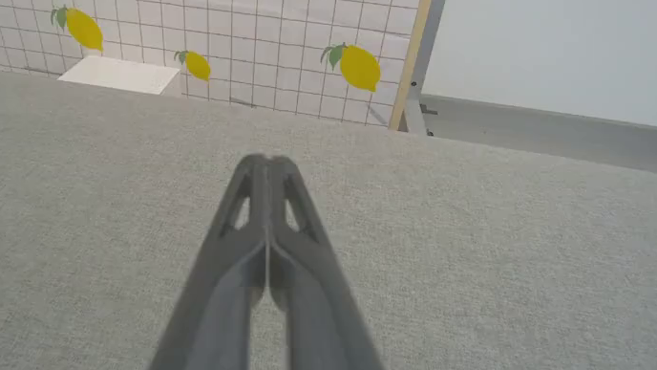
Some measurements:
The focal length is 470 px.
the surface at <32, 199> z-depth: 28.7 cm
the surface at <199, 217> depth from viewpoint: 29.9 cm
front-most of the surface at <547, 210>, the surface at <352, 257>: the surface at <352, 257>
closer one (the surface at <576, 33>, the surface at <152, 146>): the surface at <152, 146>
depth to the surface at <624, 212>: 39.4 cm
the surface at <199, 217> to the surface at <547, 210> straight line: 25.1 cm
